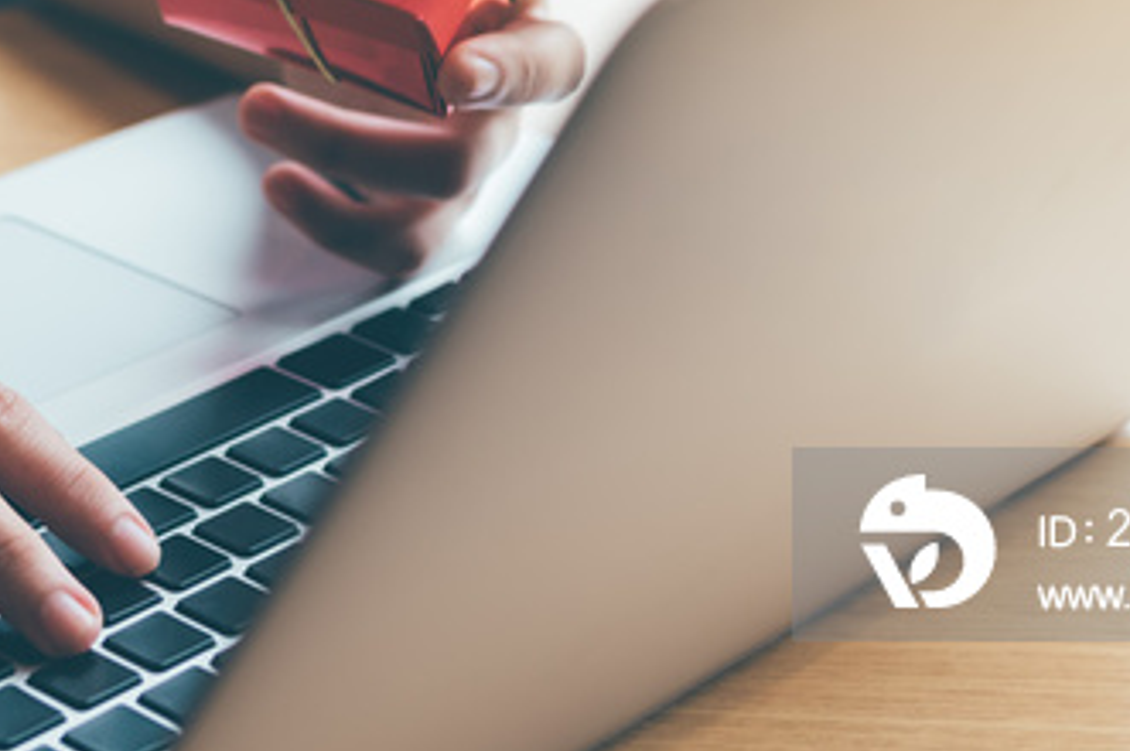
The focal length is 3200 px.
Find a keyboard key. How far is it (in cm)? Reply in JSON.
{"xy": [196, 424], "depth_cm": 81.1}
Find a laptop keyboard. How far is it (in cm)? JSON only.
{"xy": [148, 646], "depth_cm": 72.0}
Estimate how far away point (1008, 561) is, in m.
0.799
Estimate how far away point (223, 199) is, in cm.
94.4
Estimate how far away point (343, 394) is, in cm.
83.0
